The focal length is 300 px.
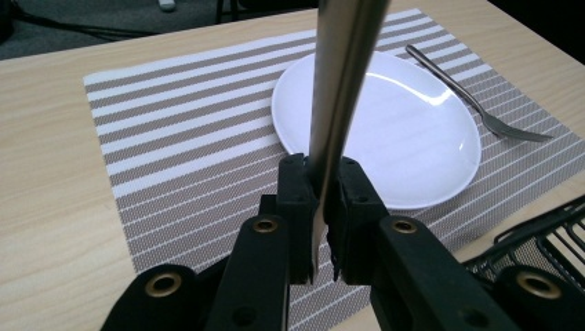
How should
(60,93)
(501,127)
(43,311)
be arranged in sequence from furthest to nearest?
(501,127), (60,93), (43,311)

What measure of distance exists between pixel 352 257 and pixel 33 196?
0.829 feet

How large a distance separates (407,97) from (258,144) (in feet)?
0.561

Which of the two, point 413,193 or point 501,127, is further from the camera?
point 501,127

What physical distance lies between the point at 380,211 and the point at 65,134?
284 millimetres

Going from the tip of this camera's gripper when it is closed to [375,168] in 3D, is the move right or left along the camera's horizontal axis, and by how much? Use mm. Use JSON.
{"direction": "right", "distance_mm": 64}

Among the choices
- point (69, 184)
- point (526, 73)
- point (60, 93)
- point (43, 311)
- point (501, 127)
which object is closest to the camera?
point (43, 311)

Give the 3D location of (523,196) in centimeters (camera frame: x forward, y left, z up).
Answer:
(27.3, -21.3, -2.8)

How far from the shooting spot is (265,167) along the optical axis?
259mm

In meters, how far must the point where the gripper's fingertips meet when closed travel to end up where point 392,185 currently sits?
0.161

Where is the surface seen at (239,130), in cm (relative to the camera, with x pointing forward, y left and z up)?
(27.8, 4.9, 3.3)

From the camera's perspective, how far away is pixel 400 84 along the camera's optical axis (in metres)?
0.330

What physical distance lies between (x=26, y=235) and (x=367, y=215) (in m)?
0.244

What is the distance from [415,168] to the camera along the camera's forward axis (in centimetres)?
27.0

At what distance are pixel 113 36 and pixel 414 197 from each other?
4.859 feet

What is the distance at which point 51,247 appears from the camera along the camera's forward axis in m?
0.204

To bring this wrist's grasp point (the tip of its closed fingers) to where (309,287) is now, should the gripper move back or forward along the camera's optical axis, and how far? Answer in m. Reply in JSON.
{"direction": "forward", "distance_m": 0.094}

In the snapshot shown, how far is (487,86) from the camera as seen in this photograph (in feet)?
1.176

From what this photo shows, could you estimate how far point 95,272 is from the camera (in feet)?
0.650

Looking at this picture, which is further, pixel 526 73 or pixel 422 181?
pixel 526 73

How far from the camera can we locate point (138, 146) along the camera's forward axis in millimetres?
257

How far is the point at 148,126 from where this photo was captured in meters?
0.270

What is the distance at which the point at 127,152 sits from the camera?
0.252 meters

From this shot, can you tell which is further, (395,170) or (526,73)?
(526,73)

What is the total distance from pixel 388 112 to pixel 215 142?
0.174 meters

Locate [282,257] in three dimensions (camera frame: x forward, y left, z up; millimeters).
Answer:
(62, 2, -19)

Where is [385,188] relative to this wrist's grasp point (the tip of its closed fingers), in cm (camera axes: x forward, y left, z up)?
(13.9, -6.9, -1.1)
